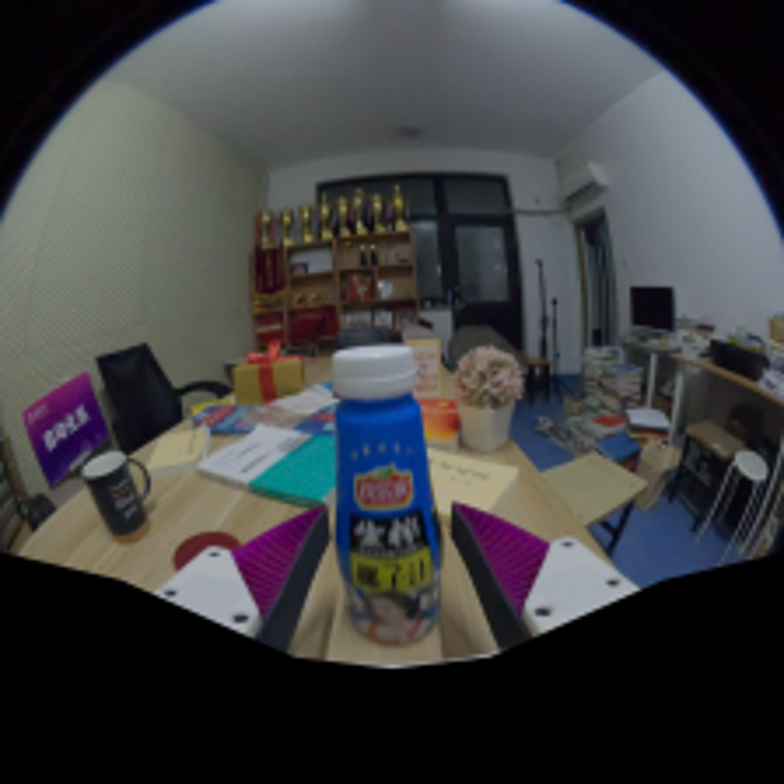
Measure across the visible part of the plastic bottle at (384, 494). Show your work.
Physical size ≈ 4.7 cm
Edge pixels: (336, 496), (430, 494)
Apparent size = √((430 - 336)² + (496 - 494)²) = 94 px
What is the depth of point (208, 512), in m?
0.34
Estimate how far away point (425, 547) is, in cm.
14.5
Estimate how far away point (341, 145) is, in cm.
258.1
